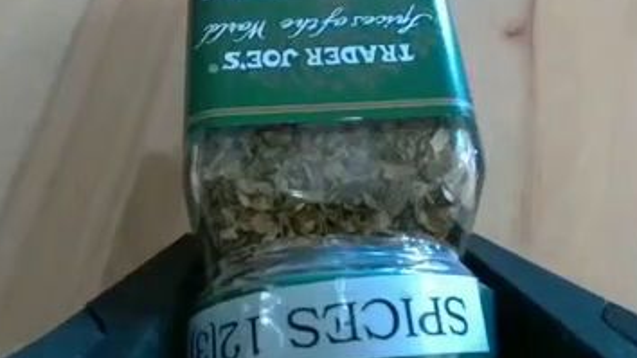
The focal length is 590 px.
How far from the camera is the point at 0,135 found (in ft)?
0.432

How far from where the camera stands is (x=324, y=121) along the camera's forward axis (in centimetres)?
7.7

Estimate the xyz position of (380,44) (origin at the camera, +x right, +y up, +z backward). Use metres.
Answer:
(0.009, 0.019, -0.082)

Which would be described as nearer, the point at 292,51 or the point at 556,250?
the point at 292,51

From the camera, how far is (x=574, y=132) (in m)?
0.141

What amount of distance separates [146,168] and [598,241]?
10.0 cm

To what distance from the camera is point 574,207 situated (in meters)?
0.133

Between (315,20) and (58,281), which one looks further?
(58,281)

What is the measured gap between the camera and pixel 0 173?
5.02 inches

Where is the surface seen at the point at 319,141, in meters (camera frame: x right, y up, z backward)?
(0.000, 0.005, -0.076)

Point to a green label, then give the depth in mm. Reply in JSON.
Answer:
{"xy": [322, 114], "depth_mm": 77}

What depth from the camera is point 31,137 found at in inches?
5.18

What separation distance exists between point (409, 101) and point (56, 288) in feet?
0.273

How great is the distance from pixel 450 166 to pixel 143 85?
8.8 centimetres

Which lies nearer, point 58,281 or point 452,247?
point 452,247

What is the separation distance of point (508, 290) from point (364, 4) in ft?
0.150

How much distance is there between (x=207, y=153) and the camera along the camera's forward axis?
7.7 centimetres

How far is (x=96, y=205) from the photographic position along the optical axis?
4.94 inches
